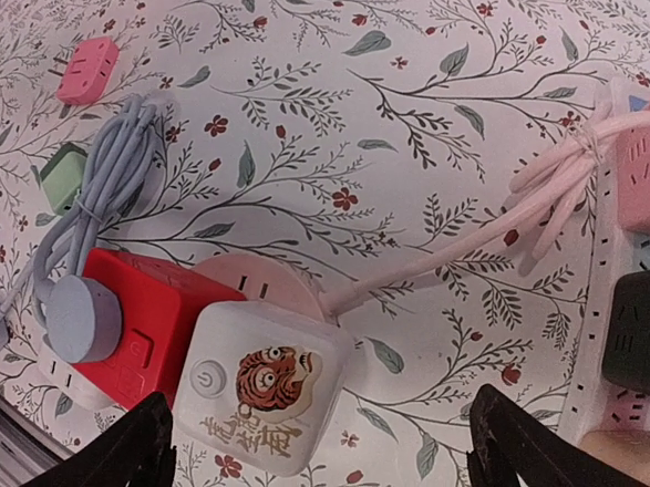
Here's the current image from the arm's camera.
To make the green plug at pixel x=62, y=174 bump the pink adapter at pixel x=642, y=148 by a sideways shove, should the shove go leftward or rightward, as the camera sees it? -> rightward
In a left-right flipped copy of this picture, which side would the white plug at pixel x=60, y=373 be on relative to the pink adapter, left or right? -> right
If the robot's rightward approach in the camera view was meant to end in line with the white plug at pixel x=60, y=373, which error did it make, overshot or stopped short? -> overshot
Compared with the green plug at pixel x=62, y=174, does the white plug at pixel x=60, y=373 need the focus ring turned more toward infinity? -> no
